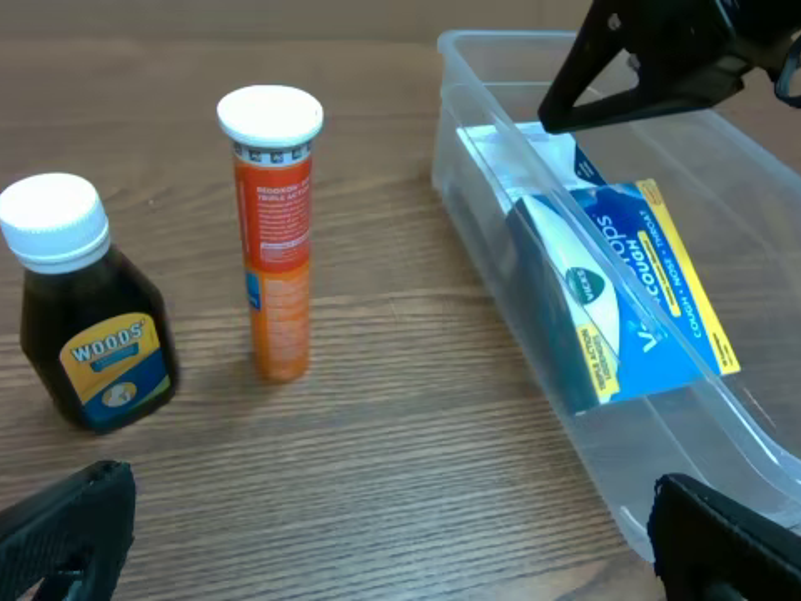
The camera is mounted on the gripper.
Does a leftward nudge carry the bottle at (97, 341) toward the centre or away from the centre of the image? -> Away from the centre.
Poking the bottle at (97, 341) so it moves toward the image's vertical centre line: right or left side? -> Left.
